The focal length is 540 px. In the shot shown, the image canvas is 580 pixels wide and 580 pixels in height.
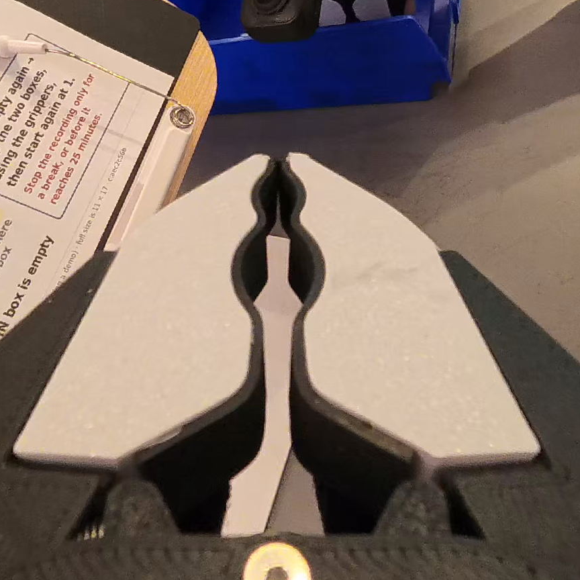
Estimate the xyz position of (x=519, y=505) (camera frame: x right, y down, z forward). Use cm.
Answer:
(2.5, 2.2, 6.3)

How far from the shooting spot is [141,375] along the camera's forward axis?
0.245 feet

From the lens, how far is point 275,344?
1.278 feet

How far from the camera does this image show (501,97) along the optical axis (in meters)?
0.394

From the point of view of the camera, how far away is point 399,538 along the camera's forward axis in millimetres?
57

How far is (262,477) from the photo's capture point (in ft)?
1.189

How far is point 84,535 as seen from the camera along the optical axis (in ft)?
0.204

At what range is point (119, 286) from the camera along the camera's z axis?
0.087m

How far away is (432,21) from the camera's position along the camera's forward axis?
0.382m

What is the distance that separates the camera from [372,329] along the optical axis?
0.081 m
